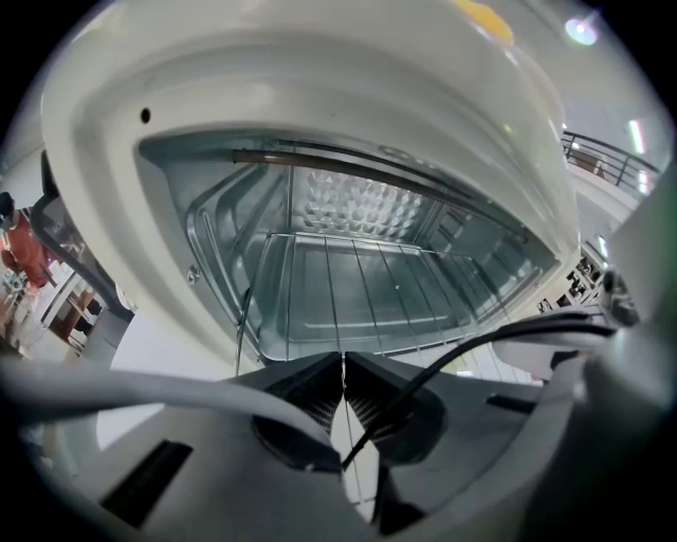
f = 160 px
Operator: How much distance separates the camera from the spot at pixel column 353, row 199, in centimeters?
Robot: I'd say 27.3 cm.
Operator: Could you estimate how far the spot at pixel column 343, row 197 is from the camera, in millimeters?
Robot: Somewhere near 268 mm.
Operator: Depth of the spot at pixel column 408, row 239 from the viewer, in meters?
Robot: About 0.353 m from the camera.
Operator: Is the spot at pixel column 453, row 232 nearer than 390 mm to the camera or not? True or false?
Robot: true
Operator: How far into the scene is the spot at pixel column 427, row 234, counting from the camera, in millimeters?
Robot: It's about 331 mm away.
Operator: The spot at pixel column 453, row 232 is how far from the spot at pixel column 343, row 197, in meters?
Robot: My estimate is 0.223 m.
